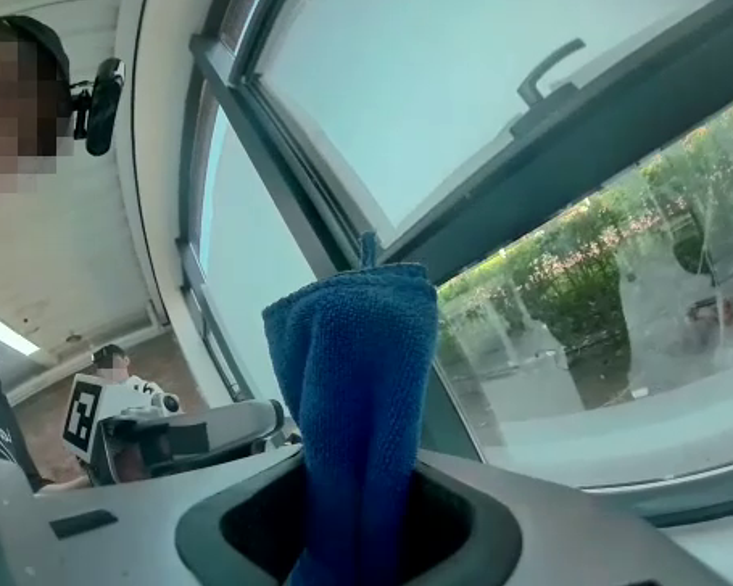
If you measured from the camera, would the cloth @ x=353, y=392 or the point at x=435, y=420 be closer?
the cloth @ x=353, y=392

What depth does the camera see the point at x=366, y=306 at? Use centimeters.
8.2 cm

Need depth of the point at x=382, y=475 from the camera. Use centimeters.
6.8 cm

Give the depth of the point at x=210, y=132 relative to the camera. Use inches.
38.5 in

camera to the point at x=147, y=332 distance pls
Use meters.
2.636 m

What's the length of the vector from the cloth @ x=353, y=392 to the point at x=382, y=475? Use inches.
1.2 in

